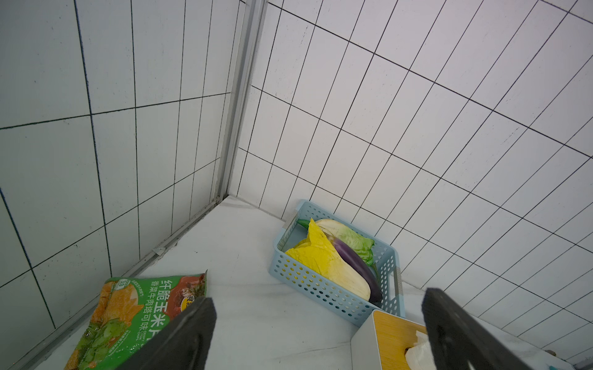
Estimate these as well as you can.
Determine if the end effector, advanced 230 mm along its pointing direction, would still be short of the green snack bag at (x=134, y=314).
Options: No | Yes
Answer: No
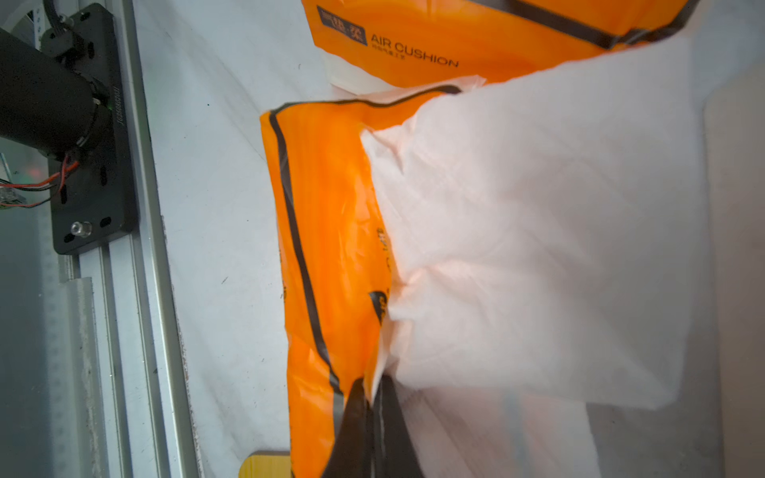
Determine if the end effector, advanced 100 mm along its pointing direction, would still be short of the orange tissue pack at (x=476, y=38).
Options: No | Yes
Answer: No
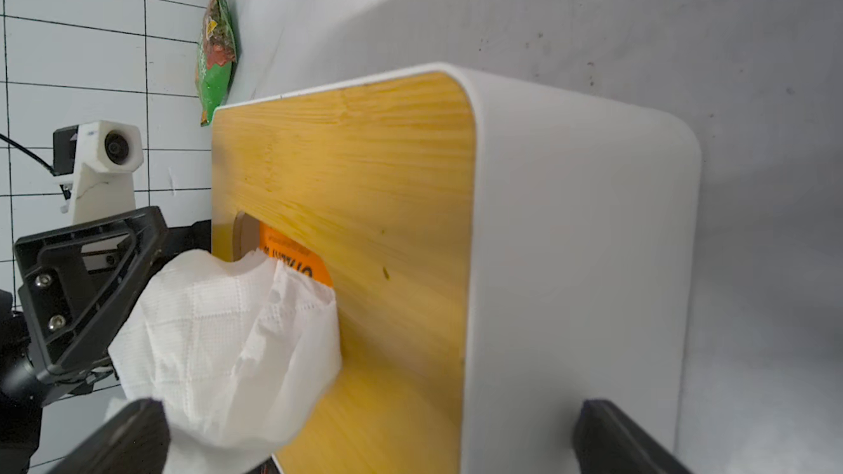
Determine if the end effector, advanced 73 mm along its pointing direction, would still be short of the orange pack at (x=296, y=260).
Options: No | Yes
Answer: No
